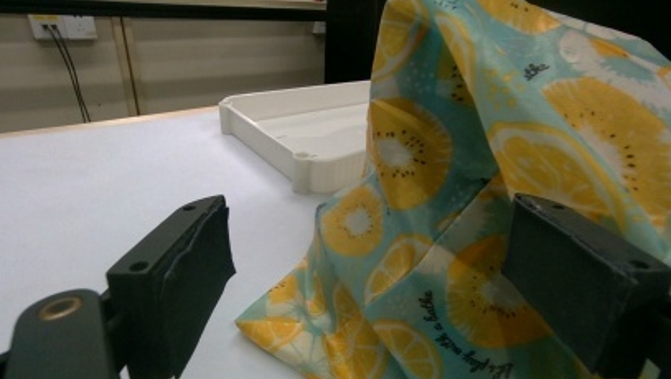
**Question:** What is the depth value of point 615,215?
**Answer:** 8.4 cm.

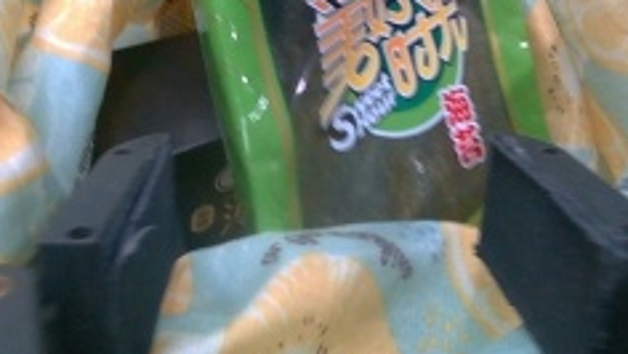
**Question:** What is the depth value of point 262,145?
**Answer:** 12.7 cm.

